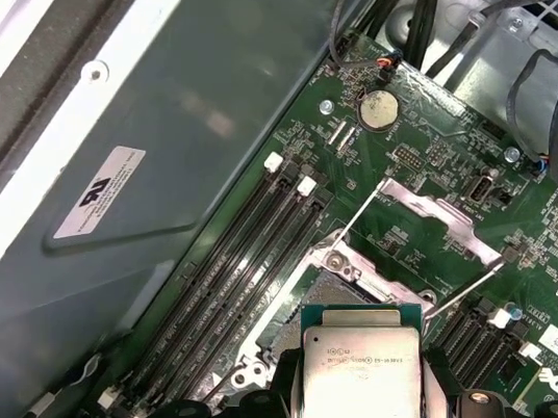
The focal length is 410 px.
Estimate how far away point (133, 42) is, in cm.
7.4
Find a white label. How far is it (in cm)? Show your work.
Location: (124, 159)
Endpoints: (70, 237), (131, 148)
Apparent span = √((131 − 70)² + (237 − 148)²) = 108 px
Physical span ≈ 3.0 cm
Distance = focal length × physical span ÷ apparent span = 410 × 3.0 ÷ 108 = 11.4 cm
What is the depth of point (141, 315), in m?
0.225
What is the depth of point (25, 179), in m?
0.074
